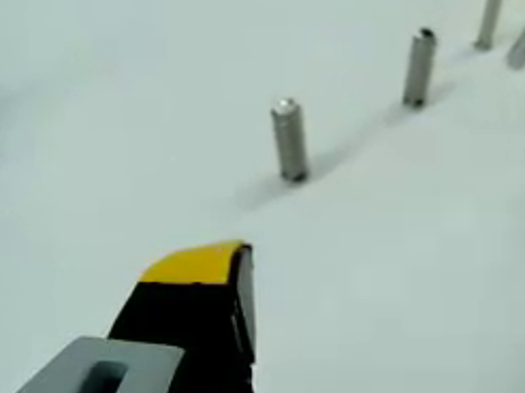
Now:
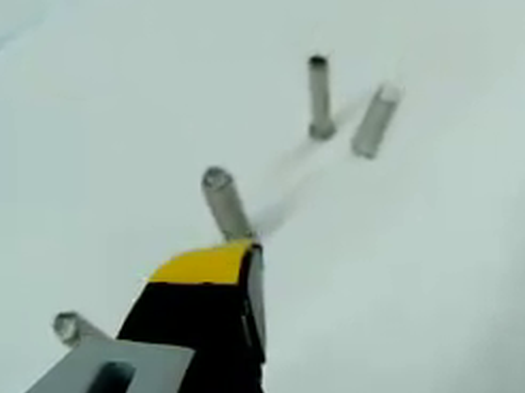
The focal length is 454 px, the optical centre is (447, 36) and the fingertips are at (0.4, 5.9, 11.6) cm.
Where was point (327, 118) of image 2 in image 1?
[493, 33]
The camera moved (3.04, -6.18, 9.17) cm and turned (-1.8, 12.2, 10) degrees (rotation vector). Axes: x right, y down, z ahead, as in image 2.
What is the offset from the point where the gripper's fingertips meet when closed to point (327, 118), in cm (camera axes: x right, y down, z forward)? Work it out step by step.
In image 1: (493, 33)
Lens distortion: small
Corrected for the turn = (493, 33) rotated by (1.8, -12.2, -10) degrees = (394, 19)
Parallax in y = 19 - 118 = -99 px
Pixels from centre = 19 - 36 = -17 px
Depth = (focal length × move down - pixels from centre × move ahead) / parallax = (454 × (-6.18) - (-17) × 9.17) / (-99) = (-2805.72 - (-155.89)) / (-99) = -2649.83 / (-99) = 26.8 cm
Right of the camera ≈ -7.3 cm
Down from the camera ≈ 5.0 cm
Offset = (right, down, depth) - fingertips = (-7.3, 5.0, 26.8) - (0.4, 5.9, 11.6) = (-7.7, -0.9, 15.2) cm
Between the fingers? no
